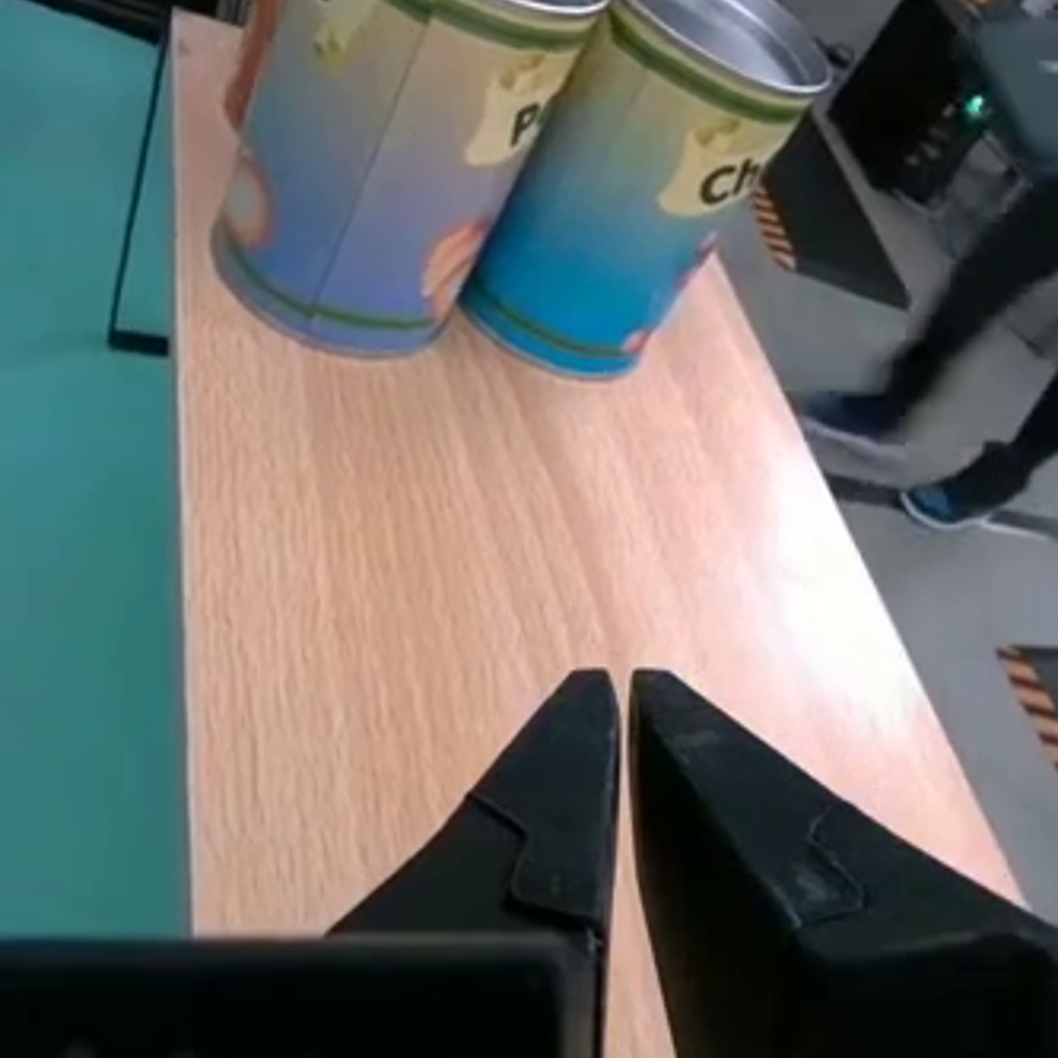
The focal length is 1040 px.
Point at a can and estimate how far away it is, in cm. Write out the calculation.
Pixel: (417, 68)
Edges: (261, 65), (507, 189)
Apparent span = √((507 - 261)² + (189 - 65)²) = 275 px
True span ≈ 6.1 cm
Distance from the camera = focal length × true span / apparent span = 1040 × 6.1 / 275 = 23.1 cm
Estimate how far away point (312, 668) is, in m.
0.216
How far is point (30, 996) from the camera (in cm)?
3.4
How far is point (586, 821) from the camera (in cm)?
7.2
